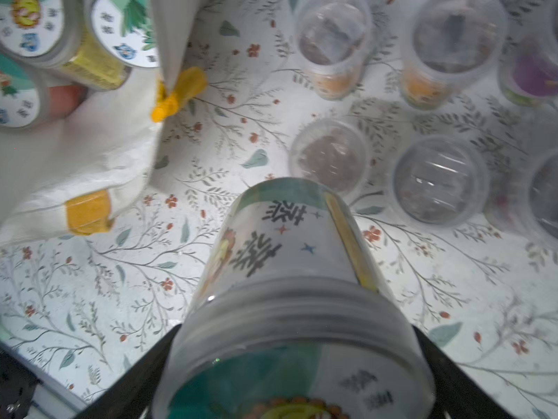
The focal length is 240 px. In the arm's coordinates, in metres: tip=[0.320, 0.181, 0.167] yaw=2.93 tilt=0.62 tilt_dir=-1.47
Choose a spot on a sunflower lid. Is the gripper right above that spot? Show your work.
Sunflower lid: pixel (27, 23)
Going straight down, the gripper lands at: (333, 276)
Error right in the picture ≈ -0.278 m
Error up in the picture ≈ 0.224 m
Picture right, in the arm's axes = (cos(yaw), sin(yaw)) = (cos(2.93), sin(2.93)) = (-0.978, 0.210)
Picture up, in the arm's axes = (-sin(yaw), cos(yaw)) = (-0.210, -0.978)
Move = error right × picture right + error up × picture up = -0.278 × (-0.978, 0.210) + 0.224 × (-0.210, -0.978) = (0.225, -0.277) m
Target = tip + move = (0.320, 0.181) + (0.225, -0.277) = (0.545, -0.096) m
Distance to move = √(0.225² + (-0.277)²) = 0.357 m
Lined up (within 0.02 m)? 0.357 ≥ 0.02, so no
